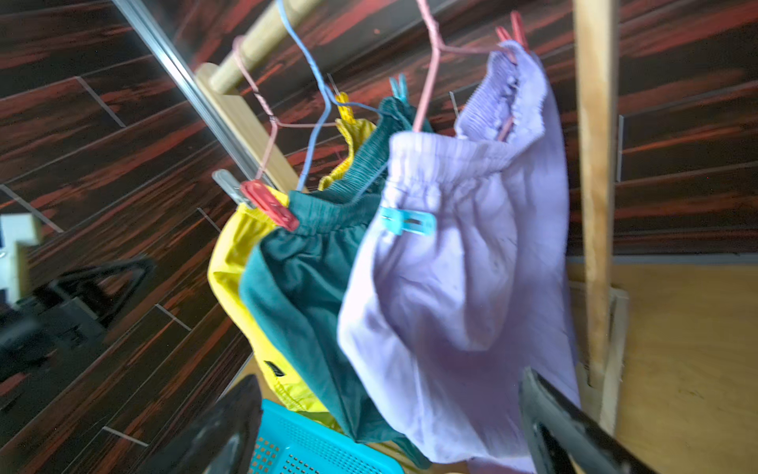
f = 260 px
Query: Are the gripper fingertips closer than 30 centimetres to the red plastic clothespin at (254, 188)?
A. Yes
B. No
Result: A. Yes
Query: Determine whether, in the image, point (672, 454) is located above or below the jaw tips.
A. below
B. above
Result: A. below
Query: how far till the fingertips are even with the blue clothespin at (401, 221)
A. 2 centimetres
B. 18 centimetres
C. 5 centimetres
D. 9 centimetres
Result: D. 9 centimetres
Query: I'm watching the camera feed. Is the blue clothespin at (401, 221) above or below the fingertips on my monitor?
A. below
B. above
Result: B. above
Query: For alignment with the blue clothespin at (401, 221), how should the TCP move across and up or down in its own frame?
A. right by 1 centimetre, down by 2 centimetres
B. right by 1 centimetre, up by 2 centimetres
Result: B. right by 1 centimetre, up by 2 centimetres
